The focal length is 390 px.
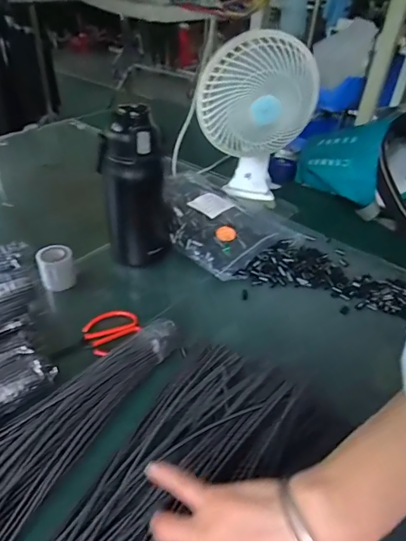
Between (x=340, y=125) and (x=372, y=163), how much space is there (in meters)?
0.302

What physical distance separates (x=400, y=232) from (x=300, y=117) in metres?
0.307

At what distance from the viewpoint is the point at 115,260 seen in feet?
2.108

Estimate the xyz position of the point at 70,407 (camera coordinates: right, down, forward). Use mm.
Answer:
(-130, 134, 383)

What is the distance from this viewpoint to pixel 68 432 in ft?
1.227

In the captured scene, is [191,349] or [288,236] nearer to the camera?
[191,349]

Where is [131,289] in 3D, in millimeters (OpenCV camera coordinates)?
(-110, 30, 602)

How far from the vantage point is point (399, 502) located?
245mm

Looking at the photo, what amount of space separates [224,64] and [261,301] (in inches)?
15.19

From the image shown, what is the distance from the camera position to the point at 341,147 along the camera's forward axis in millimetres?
779

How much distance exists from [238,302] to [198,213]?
189 millimetres

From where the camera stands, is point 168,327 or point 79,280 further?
point 79,280

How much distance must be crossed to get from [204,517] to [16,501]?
168 millimetres

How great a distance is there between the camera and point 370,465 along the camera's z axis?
0.255m

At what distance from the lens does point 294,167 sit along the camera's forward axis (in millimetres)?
926

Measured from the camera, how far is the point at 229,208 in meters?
0.694

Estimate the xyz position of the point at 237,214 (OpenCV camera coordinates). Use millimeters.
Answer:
(63, -102, 712)

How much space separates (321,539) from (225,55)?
65.1 centimetres

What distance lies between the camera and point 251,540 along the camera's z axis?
0.257 m

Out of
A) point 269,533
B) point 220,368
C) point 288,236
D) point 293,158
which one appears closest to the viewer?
point 269,533

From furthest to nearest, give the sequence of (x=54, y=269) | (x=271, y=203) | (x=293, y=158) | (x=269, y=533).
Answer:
(x=293, y=158)
(x=271, y=203)
(x=54, y=269)
(x=269, y=533)

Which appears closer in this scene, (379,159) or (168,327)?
(168,327)

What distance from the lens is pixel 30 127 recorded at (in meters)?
1.089
